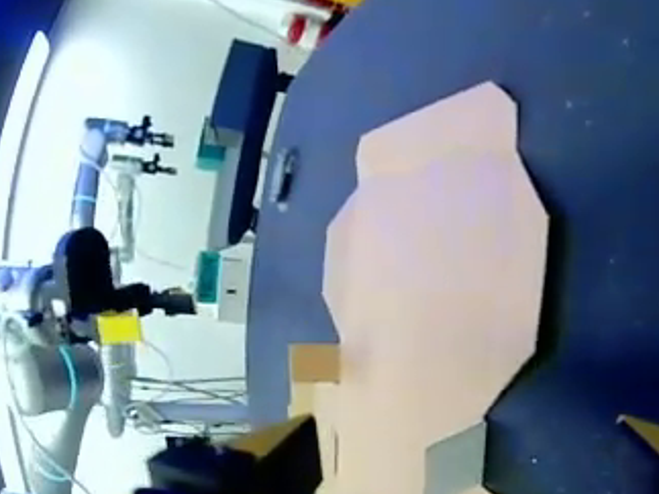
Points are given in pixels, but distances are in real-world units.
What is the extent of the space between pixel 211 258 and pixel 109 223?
0.82 metres

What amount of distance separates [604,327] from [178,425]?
206.4 cm

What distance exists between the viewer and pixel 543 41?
18.7 cm

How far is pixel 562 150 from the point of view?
169mm

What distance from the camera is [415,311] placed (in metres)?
0.26

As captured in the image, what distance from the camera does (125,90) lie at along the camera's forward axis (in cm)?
291.3

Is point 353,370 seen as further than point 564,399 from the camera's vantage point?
Yes

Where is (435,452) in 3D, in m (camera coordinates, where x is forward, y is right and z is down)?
(0.169, 0.042, 0.090)

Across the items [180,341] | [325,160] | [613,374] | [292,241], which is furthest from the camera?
[180,341]

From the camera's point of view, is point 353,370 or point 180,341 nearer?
point 353,370

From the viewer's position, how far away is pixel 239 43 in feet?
4.58

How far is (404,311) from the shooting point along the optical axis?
27.6 centimetres

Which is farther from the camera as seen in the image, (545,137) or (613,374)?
(545,137)

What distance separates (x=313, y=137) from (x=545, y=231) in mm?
432

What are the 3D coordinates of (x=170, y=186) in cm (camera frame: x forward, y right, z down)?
(303.9, -121.7, -43.9)

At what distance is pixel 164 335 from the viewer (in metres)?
2.98

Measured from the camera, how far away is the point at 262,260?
2.475 ft

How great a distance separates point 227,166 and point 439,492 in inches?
68.59

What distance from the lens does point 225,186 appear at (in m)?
1.73

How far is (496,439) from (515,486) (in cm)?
2.6

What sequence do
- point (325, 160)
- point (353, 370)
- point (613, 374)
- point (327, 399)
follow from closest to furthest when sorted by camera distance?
point (613, 374) < point (353, 370) < point (327, 399) < point (325, 160)

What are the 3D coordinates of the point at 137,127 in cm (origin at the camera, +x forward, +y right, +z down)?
(143.9, -73.9, -42.7)

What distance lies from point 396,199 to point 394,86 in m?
0.11
